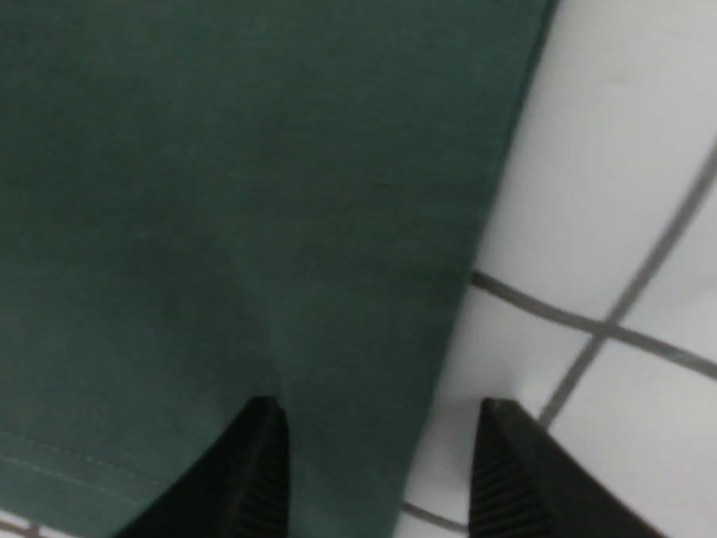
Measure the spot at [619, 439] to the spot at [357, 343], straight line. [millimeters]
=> 44 millimetres
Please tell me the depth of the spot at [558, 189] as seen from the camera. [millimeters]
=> 94 millimetres
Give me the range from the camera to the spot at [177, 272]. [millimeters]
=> 110 millimetres
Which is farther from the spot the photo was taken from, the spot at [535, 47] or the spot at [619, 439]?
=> the spot at [619, 439]
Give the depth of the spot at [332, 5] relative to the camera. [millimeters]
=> 86 millimetres
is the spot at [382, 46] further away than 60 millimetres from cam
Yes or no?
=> yes
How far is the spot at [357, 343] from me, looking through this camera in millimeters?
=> 111 millimetres
